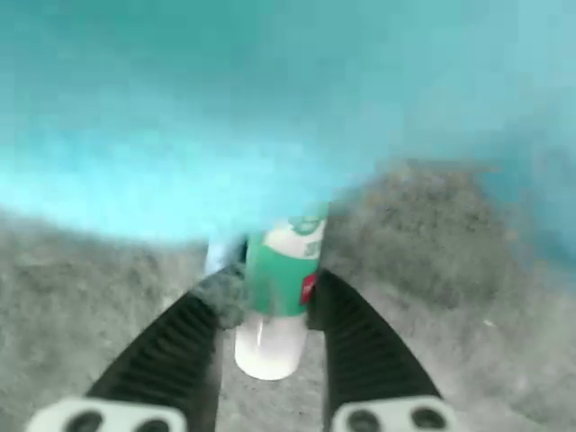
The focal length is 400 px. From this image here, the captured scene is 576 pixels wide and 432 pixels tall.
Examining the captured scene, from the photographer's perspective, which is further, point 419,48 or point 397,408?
point 419,48

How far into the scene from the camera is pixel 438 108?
104 millimetres

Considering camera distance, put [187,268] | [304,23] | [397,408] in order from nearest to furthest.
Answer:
[397,408] → [304,23] → [187,268]

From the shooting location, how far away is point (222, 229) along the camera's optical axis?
11.5 centimetres

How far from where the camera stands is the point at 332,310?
10.8cm

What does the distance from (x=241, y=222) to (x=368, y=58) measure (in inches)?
2.12

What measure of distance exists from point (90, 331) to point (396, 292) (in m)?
0.10

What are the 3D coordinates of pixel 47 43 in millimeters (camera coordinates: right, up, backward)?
(-62, 43, -102)

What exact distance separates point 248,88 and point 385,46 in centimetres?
3.5

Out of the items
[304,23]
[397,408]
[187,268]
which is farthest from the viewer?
[187,268]

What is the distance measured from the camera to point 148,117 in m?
0.11

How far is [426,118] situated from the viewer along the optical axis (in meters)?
0.10

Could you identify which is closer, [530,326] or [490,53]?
[490,53]

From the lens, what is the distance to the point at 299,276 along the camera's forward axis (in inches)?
4.43

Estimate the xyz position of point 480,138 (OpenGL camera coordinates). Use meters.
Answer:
(0.048, 0.020, -0.107)

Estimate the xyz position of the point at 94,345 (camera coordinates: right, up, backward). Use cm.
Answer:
(-6.7, -4.3, -13.6)

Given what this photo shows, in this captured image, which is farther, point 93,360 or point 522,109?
point 93,360

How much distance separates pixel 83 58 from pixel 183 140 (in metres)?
0.03

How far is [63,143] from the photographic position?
0.11 metres

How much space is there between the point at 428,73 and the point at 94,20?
8.3 centimetres

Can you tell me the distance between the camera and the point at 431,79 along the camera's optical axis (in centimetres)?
10.2

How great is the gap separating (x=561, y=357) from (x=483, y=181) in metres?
0.07

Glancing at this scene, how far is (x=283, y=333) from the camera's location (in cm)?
11.8
